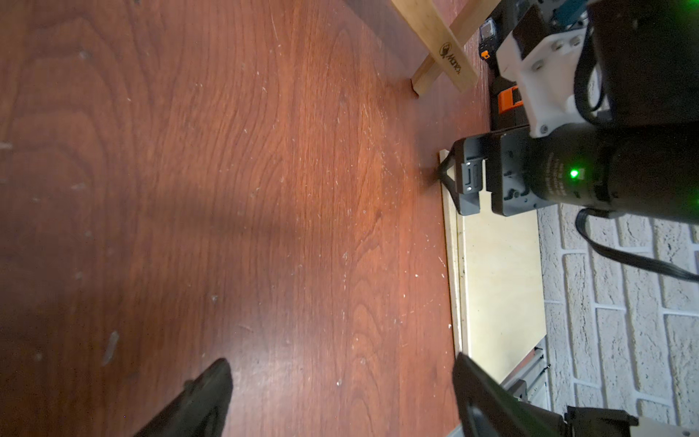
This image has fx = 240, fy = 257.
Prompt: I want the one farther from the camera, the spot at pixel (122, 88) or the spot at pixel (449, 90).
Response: the spot at pixel (449, 90)

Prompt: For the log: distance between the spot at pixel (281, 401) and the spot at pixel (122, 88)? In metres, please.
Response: 0.163 metres

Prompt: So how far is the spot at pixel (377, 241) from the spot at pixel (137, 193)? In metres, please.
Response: 0.158 metres

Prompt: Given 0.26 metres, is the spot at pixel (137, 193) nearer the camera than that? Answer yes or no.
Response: yes

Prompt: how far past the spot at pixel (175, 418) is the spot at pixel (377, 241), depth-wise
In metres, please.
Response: 0.143 metres

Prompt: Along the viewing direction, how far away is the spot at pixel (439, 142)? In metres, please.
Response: 0.302 metres

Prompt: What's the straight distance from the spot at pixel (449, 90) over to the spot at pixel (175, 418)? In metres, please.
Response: 0.399 metres

